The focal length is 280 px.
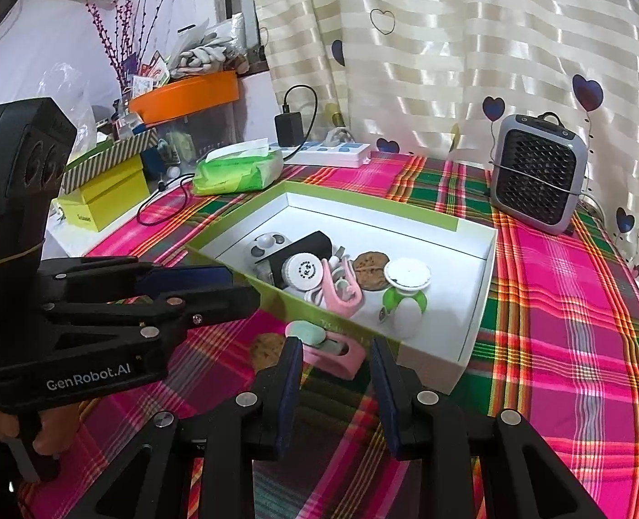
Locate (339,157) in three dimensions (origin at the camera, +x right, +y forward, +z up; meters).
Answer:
(0.031, 0.448, 0.172)

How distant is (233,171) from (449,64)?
404mm

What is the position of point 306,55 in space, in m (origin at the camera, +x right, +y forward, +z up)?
(-0.030, 0.437, 0.398)

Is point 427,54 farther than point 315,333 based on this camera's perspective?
Yes

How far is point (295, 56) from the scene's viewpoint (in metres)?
0.449

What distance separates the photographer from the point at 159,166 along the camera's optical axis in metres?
0.582

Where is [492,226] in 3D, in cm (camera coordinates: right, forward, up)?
(19.9, 27.9, 4.1)

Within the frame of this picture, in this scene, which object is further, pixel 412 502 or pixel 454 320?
pixel 454 320

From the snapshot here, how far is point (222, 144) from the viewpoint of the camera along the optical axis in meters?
0.612

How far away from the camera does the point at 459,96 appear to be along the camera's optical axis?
0.376m

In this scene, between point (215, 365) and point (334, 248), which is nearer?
point (215, 365)

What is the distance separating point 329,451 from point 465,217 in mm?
289

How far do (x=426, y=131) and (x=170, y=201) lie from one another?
0.471 meters

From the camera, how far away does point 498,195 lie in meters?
0.292

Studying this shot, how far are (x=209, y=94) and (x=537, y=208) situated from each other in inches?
24.16

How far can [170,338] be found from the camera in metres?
0.091

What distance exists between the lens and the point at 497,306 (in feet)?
0.612

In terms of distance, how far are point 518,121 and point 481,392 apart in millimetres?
290

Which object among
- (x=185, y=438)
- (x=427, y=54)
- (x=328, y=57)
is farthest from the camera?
(x=328, y=57)

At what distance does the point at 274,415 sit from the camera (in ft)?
0.233

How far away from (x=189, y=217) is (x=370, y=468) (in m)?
0.368

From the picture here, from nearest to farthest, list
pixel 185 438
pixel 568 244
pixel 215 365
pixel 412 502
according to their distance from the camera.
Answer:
pixel 185 438
pixel 412 502
pixel 215 365
pixel 568 244

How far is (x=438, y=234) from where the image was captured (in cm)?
24.5
